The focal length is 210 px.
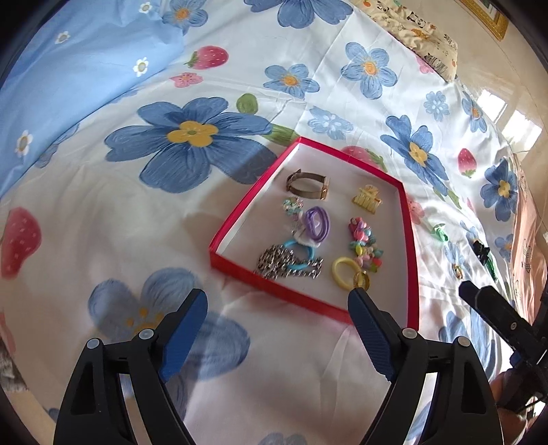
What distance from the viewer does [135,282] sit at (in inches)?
5.53

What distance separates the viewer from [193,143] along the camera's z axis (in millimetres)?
280

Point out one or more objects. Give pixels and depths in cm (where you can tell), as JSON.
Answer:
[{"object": "green hair tie", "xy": [440, 233]}, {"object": "blue hair tie", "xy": [296, 255]}, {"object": "bedsheet", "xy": [103, 219], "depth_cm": 16.3}, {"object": "beaded bracelet", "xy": [365, 245]}, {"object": "watch", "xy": [308, 185], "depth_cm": 30.3}, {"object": "red tray", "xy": [409, 240], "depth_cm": 24.6}]

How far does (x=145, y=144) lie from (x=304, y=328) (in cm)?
31.5

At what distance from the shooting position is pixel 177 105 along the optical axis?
32.4 centimetres

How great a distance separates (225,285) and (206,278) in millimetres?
17

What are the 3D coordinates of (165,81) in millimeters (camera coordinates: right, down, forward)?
(-266, -365, 350)

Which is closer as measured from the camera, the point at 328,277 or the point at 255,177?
the point at 328,277

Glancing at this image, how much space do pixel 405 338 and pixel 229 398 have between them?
0.364 feet

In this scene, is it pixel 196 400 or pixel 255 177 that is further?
pixel 255 177

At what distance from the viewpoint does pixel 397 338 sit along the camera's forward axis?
0.220 feet

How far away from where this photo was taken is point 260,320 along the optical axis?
0.146 m

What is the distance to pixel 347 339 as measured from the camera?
0.161 m

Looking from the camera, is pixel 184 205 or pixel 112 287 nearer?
pixel 112 287

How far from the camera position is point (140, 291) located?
13.8cm

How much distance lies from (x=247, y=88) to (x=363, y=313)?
49.5cm

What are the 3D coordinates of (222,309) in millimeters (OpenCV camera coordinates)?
(-39, 53, 140)

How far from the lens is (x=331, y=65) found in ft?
1.343
